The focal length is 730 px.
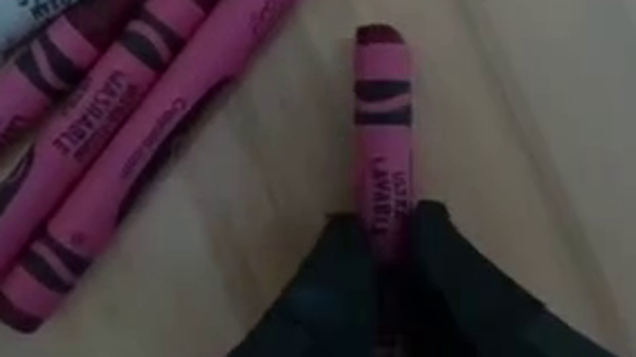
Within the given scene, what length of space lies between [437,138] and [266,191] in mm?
27

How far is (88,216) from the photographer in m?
0.105

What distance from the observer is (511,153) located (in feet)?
0.358

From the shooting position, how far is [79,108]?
0.341 feet

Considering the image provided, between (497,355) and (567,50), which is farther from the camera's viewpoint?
(567,50)

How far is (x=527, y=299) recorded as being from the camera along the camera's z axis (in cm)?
7.9

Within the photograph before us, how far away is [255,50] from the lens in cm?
10.5

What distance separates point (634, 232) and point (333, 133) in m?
0.047

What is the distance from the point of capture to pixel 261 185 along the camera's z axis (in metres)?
0.110

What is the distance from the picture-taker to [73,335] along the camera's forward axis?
11.3 centimetres

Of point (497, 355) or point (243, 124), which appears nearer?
point (497, 355)

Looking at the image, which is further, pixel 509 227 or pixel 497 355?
pixel 509 227

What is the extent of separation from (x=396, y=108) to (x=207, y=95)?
27 mm

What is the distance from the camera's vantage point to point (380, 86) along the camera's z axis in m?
0.098

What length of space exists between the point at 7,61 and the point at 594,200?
0.297 ft

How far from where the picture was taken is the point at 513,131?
0.109 meters

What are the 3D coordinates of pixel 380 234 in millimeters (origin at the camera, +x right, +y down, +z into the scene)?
(8, 7, 100)

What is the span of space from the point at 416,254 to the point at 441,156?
0.023m

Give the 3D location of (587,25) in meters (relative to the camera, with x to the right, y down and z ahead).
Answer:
(0.040, -0.023, 0.107)

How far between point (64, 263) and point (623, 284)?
8.2 cm

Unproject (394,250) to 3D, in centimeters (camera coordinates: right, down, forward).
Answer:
(1.0, 0.9, 9.8)
